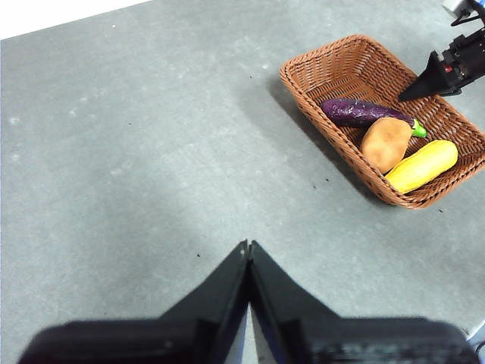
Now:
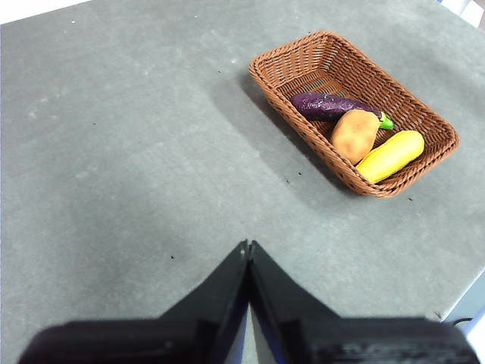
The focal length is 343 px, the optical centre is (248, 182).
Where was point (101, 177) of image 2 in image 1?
[134, 174]
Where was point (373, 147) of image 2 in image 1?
[405, 156]
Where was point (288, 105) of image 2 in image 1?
[318, 111]
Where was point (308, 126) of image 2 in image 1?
[338, 133]
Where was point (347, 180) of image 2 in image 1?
[375, 189]
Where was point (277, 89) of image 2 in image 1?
[307, 93]
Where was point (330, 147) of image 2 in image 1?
[360, 155]
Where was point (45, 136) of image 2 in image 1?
[83, 134]
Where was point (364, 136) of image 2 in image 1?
[395, 145]
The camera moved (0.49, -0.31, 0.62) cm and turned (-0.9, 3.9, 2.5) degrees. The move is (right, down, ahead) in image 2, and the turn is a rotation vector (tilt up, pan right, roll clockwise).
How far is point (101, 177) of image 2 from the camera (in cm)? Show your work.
Same point in image 1: (134, 174)
Lens distortion: small
Corrected for the turn = (134, 174) rotated by (0.9, -3.9, -2.5) degrees = (107, 174)
Disparity in x = 107 − 101 = 6 px, too small to triangulate
Estimated depth ≈ 46.4 cm
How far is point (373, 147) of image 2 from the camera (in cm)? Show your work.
Same point in image 1: (405, 156)
Lens distortion: small
Corrected for the turn = (405, 156) rotated by (0.9, -3.9, -2.5) degrees = (376, 145)
Disparity in x = 376 − 373 = 3 px, too small to triangulate
Estimated depth ≈ 53.4 cm
